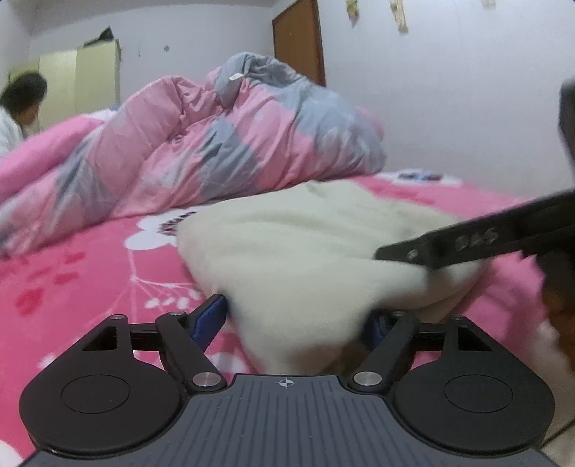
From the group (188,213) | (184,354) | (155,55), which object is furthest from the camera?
(155,55)

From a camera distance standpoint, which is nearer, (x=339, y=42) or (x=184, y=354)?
(x=184, y=354)

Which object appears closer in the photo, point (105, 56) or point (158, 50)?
point (105, 56)

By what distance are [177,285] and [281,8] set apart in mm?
3067

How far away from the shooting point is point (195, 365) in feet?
0.217

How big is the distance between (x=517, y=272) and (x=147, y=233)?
513 millimetres

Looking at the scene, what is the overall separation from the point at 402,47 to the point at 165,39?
2.129 m

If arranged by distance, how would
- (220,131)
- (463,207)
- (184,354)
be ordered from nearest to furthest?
1. (184,354)
2. (463,207)
3. (220,131)

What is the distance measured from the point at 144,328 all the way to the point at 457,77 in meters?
1.570

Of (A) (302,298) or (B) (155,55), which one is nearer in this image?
(A) (302,298)

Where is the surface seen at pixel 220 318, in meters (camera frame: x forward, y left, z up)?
(0.126, 0.033, -0.041)

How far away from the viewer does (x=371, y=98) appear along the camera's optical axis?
62.99 inches

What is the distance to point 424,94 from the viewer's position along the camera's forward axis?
4.095ft

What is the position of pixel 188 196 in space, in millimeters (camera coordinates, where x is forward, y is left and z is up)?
(523, 201, 76)

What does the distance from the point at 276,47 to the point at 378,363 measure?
308.4 centimetres

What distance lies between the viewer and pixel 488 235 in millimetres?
95

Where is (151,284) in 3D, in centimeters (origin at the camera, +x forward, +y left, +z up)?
(24.2, 13.4, -5.0)

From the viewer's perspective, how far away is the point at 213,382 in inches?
2.37

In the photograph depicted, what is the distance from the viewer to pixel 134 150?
0.510 metres

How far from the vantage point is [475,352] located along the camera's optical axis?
0.063m

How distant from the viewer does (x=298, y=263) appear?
0.487ft

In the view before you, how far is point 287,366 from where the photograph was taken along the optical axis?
0.114m

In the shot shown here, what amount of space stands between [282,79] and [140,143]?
0.506m
